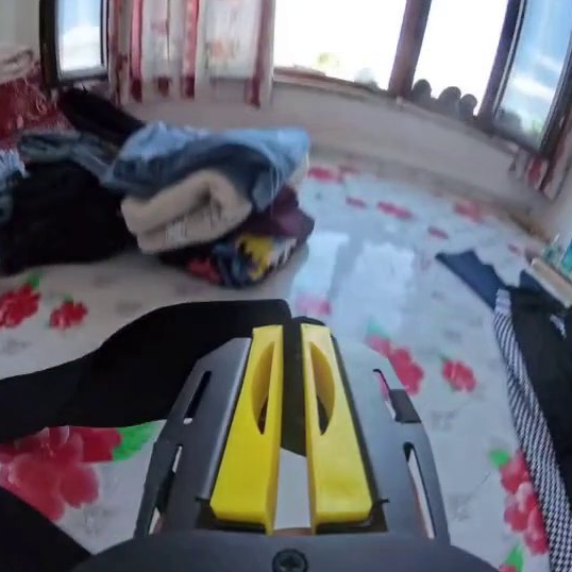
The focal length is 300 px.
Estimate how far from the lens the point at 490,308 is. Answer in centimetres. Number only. 78.5
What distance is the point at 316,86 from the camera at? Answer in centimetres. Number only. 155.7
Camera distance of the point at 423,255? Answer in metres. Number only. 0.959
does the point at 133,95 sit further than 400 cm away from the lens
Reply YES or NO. NO
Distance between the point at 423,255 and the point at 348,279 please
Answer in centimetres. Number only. 37.2
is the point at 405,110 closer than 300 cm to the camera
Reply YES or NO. YES
